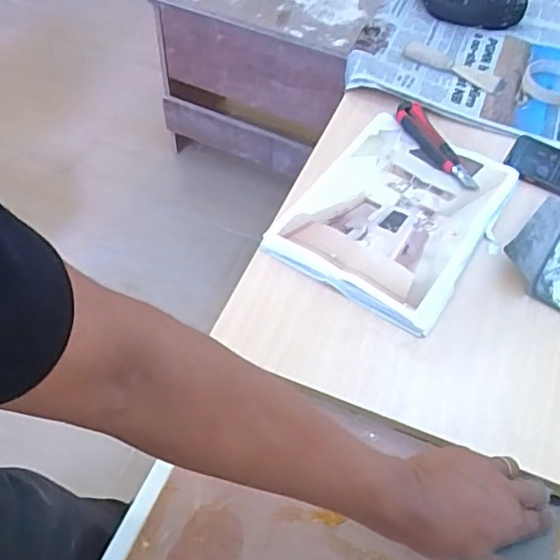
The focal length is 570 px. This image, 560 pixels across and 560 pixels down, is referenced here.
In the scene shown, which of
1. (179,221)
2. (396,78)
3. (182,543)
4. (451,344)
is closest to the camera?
(182,543)

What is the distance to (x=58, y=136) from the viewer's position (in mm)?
1887

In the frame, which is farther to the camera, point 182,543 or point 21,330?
point 182,543

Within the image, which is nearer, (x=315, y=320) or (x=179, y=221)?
(x=315, y=320)

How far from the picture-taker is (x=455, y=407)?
1.858 feet

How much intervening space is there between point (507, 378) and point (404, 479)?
0.744ft

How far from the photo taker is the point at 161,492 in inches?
20.90

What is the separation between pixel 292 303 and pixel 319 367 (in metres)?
0.08

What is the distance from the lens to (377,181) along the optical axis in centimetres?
72.3

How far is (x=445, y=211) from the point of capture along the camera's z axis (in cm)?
69.7

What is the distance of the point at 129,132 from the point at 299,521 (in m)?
1.88

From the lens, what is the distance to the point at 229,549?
1.662 ft

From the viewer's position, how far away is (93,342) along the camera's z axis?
0.28m

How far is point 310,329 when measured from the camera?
61.3 centimetres

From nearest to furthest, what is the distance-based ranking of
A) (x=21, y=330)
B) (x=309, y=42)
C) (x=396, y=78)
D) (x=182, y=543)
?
(x=21, y=330) < (x=182, y=543) < (x=396, y=78) < (x=309, y=42)

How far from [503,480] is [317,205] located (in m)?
0.38

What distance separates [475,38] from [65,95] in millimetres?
1565

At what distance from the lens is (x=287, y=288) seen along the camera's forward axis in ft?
2.12

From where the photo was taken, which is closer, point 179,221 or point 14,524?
point 14,524

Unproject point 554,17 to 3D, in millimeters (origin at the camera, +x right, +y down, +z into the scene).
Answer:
(457, -437, 948)

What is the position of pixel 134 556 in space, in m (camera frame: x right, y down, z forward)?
(-0.127, 0.242, 0.497)

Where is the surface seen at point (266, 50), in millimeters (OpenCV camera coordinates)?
(-33, -556, 1391)

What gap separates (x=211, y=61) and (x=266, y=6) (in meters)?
0.20
